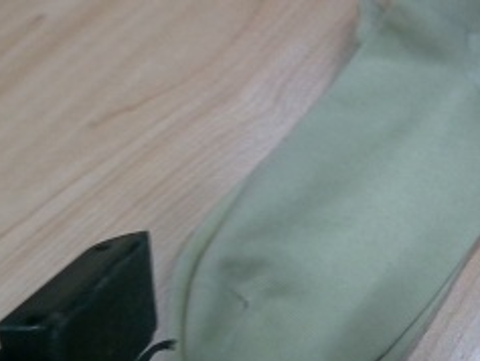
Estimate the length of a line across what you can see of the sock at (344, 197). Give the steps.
Actual size: about 7.8 cm
Opposite edges: (282, 143), (446, 288)
Size in pixels = sqrt((446 - 282)^2 + (288 - 143)^2) = 219 px
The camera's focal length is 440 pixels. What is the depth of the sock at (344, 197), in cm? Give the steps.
Depth = focal length * actual size / size in pixels = 440 * 7.8 / 219 = 15.7 cm
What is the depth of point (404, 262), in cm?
15.1
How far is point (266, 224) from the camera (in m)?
0.14
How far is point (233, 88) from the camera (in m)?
0.18
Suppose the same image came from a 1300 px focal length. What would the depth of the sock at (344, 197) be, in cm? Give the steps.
Depth = focal length * actual size / size in pixels = 1300 * 7.8 / 219 = 46.3 cm
